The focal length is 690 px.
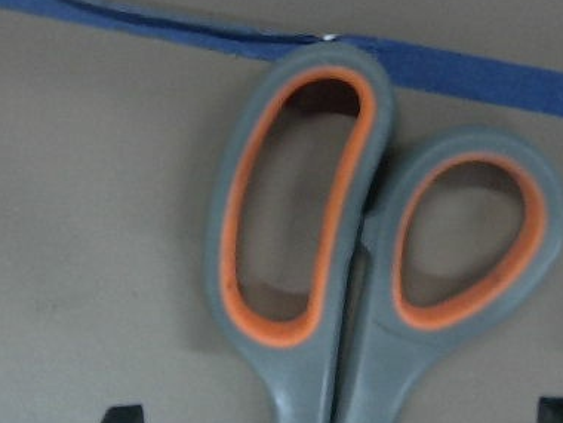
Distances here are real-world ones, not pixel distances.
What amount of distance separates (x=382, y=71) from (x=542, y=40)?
0.038m

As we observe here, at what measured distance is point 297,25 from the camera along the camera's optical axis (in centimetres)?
15.4

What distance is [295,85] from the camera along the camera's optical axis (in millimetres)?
155

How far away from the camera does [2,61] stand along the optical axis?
0.156 metres

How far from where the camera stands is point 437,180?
161 millimetres

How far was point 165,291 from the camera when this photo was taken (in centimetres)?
16.7

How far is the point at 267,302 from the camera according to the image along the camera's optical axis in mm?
167

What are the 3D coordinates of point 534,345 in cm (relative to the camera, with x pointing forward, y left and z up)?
(16.8, -6.1, -3.2)

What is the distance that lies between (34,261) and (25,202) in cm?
1.4

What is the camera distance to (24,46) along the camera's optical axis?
155 mm

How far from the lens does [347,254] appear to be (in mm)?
160

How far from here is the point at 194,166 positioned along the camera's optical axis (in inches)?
6.33

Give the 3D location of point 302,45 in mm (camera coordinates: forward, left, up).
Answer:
(155, -5, 38)

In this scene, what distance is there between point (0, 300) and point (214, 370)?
54mm

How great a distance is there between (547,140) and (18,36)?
0.124m

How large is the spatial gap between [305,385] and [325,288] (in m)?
0.023

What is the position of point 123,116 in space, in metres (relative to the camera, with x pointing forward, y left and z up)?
(0.158, 0.036, 0.022)

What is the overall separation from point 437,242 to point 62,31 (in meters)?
0.100
